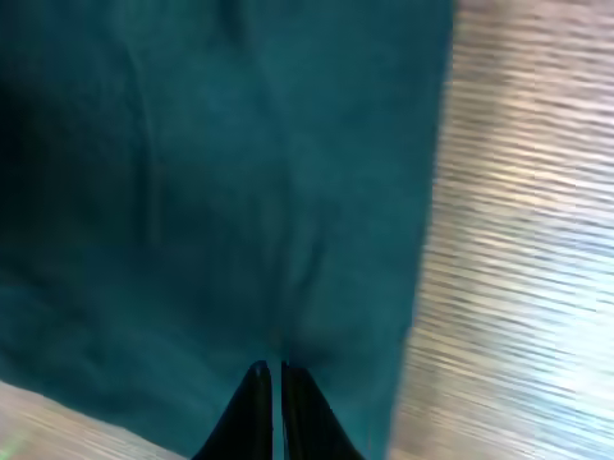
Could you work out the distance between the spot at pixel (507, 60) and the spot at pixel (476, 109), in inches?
Approximately 0.4in.
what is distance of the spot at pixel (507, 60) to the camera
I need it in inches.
Approximately 3.5in.
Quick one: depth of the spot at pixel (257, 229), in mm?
Approximately 120mm.
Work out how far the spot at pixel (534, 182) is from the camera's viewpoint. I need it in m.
Approximately 0.099m.
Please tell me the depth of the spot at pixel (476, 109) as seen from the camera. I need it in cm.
Approximately 9.4cm.
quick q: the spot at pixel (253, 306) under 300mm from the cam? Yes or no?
Yes.
